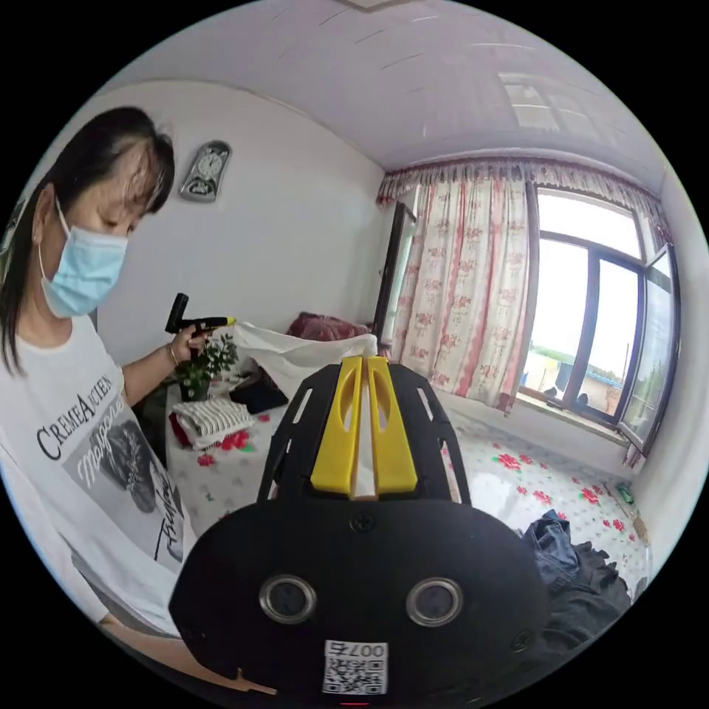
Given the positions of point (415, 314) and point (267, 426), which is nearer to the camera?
point (267, 426)

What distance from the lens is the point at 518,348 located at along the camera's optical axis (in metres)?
1.438

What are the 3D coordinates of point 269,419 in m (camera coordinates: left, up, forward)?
(0.518, -0.368, 1.234)

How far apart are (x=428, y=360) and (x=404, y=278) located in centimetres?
95.8

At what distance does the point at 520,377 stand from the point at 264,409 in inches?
78.40

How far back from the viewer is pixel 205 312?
4.679 feet

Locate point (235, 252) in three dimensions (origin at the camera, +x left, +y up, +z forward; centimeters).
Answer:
(97.3, 90.7, 144.4)

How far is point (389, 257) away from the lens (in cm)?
186.1

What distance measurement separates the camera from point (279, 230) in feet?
5.377

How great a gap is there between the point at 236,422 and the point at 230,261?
1.317 metres

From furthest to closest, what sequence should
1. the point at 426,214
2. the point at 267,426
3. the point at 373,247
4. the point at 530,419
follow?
the point at 373,247
the point at 426,214
the point at 530,419
the point at 267,426

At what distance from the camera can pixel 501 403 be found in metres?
1.542

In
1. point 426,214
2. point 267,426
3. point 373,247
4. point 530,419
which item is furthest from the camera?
point 373,247

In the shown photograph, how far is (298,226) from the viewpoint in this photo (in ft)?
5.746

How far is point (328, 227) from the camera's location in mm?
1982

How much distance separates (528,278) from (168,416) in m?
2.809

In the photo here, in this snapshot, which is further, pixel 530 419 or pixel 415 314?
pixel 415 314

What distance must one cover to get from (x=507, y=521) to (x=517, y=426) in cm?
112.1

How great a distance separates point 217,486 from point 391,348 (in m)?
2.053

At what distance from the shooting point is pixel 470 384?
1.758 metres

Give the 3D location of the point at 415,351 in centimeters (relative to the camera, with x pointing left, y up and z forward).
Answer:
(-67.8, 10.3, 214.6)

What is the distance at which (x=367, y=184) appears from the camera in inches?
82.00

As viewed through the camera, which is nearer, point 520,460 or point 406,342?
point 520,460
